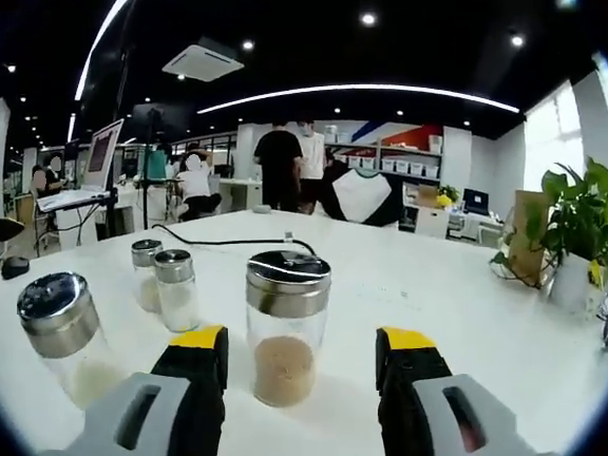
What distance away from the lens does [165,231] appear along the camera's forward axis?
57.1 centimetres

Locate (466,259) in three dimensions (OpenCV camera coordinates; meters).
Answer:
(0.498, 0.094, 0.548)

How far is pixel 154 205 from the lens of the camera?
5.841ft

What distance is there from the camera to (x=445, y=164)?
374.6cm

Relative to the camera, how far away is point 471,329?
0.750ft

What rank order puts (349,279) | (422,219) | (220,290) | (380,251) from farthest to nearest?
(422,219) → (380,251) → (349,279) → (220,290)

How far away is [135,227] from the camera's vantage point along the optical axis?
1.572 m

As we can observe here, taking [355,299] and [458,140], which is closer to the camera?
[355,299]

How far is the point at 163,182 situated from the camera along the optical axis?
1.530 meters

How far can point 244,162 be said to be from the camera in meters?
5.702

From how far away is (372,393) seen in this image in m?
0.153

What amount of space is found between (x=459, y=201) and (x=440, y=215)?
81.9cm

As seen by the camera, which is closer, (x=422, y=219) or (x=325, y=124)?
(x=422, y=219)

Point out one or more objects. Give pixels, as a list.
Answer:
- potted plant (584,230)
- black cable (224,242)

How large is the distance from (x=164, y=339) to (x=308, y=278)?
19.3 centimetres

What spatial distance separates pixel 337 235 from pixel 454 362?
54.4cm

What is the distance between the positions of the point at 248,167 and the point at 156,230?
551.1cm

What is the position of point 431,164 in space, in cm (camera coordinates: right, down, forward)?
(263.7, -133.0, 394.8)
